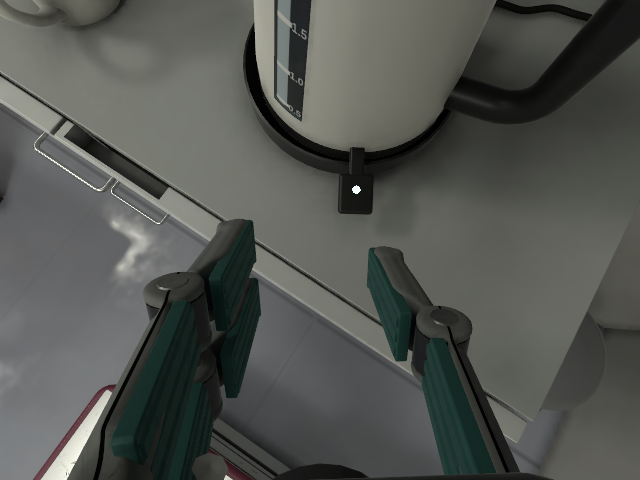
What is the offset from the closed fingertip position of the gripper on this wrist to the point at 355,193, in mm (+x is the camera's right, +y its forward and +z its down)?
(29, 125, -53)

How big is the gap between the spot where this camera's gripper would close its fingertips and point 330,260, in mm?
150

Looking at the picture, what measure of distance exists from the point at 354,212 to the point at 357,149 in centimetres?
4.6

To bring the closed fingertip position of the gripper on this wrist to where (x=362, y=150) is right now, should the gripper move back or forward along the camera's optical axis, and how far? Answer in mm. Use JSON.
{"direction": "forward", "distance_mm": 125}

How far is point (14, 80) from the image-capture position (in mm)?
300

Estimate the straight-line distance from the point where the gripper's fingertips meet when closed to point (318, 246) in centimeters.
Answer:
15.2

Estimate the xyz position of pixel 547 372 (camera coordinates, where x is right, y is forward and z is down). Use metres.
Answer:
(0.176, 0.270, 0.102)

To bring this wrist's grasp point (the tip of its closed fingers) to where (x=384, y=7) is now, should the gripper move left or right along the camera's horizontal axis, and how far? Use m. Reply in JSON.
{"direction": "right", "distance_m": 0.030}

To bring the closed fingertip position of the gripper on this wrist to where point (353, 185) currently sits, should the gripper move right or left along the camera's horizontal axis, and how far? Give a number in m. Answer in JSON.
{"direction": "right", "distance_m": 0.027}

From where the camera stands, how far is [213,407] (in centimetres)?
10.3

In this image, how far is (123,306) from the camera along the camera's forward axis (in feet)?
3.569

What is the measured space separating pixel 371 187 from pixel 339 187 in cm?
2.3

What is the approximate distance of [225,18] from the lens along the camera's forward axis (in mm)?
319

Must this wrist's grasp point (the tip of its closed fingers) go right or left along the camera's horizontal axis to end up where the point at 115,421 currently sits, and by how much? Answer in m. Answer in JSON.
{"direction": "left", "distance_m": 0.028}

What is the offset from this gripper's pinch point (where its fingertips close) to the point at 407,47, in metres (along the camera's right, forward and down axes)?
(0.046, 0.041, -0.113)

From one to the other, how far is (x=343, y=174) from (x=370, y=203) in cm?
2.9

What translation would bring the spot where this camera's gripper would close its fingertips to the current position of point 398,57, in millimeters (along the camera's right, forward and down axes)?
(42, 46, -111)

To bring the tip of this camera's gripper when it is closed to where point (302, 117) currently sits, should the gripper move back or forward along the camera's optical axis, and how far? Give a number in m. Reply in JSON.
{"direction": "forward", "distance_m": 0.110}

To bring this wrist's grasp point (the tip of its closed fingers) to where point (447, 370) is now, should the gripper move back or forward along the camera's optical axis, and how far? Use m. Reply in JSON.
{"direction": "back", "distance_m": 0.051}

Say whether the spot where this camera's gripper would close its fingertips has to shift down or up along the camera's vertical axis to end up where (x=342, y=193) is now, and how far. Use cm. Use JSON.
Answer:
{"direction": "up", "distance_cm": 5.3}
